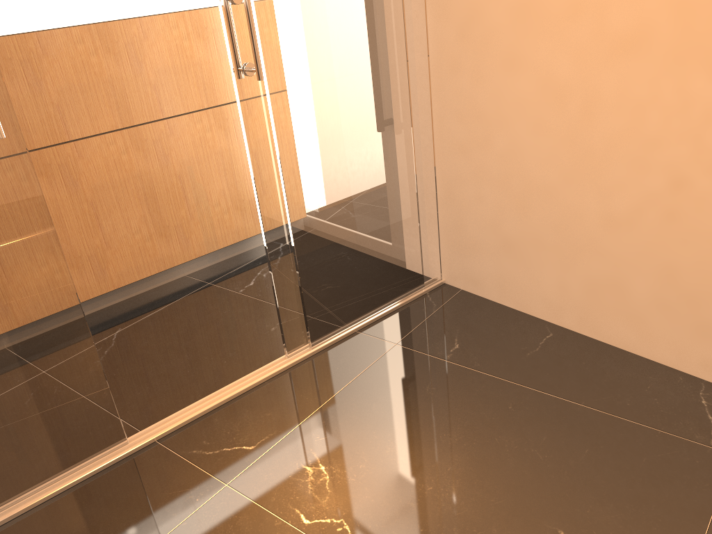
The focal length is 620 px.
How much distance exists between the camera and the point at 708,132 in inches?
79.0

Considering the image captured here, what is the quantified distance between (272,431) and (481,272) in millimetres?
1306

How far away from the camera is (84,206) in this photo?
318cm

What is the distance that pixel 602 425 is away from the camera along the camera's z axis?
2.17 m

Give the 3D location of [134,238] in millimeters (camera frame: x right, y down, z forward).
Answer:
(-1221, -159, 3401)

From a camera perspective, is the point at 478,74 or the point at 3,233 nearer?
the point at 3,233

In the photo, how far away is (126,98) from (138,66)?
18 cm

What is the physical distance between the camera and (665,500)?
1848 mm

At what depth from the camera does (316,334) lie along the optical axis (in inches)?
109

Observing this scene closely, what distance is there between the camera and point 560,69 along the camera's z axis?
232 centimetres

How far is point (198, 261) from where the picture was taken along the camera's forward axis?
12.3 ft

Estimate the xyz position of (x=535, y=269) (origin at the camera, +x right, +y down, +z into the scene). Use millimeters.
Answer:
(803, 11, 2765)

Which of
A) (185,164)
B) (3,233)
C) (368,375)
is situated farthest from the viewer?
(185,164)

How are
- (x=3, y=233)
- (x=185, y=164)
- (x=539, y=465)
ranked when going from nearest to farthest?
(x=3, y=233)
(x=539, y=465)
(x=185, y=164)

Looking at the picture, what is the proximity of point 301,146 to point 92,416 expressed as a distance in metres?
1.27

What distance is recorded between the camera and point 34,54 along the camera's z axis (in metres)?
2.86

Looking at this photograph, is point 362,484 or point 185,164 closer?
point 362,484

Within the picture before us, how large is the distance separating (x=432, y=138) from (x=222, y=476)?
1760mm

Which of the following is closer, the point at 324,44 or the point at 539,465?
the point at 539,465

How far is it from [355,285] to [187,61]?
5.18 feet

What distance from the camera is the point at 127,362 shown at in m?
2.90

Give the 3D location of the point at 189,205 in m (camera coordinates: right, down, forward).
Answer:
(-0.96, -0.36, 3.56)

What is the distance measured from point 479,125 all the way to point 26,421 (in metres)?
2.10
